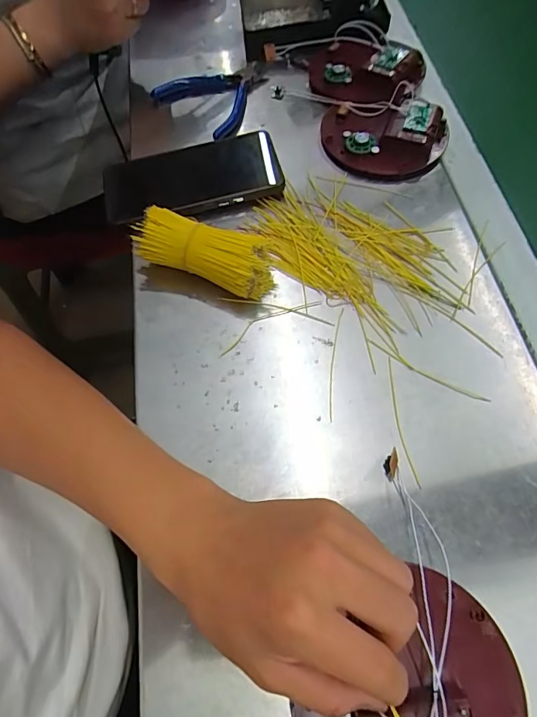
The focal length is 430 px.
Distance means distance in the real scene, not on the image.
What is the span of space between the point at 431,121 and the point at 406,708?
0.443 m

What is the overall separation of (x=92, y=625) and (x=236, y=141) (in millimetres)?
430

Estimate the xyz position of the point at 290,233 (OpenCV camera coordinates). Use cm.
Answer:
(1.9, -10.9, 37.8)

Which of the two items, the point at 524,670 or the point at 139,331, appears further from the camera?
the point at 139,331

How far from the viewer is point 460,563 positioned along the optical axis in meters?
0.269

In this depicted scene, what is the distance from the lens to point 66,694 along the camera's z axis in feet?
0.924

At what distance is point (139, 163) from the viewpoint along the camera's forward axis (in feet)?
1.425

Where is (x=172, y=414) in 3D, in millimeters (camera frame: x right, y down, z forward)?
(-70, 41, 316)

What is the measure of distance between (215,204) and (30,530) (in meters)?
0.304

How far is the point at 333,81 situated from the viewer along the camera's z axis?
1.476 ft

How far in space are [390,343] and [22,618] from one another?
11.79 inches

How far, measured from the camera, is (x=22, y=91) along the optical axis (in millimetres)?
509

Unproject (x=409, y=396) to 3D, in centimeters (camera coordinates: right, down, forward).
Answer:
(10.2, 2.8, 31.1)

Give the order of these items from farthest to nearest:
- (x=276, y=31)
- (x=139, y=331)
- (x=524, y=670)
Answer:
(x=276, y=31) → (x=139, y=331) → (x=524, y=670)

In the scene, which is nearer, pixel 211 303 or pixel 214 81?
pixel 211 303

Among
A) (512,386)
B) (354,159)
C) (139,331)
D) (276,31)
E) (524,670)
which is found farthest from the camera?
(276,31)

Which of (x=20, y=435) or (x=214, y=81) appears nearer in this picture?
(x=20, y=435)

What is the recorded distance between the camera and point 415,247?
365 millimetres

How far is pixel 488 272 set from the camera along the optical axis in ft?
1.166

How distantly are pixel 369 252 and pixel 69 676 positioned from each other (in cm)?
37.7

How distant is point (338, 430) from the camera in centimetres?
30.4

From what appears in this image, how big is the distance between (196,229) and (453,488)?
0.870ft

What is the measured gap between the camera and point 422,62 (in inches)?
17.51
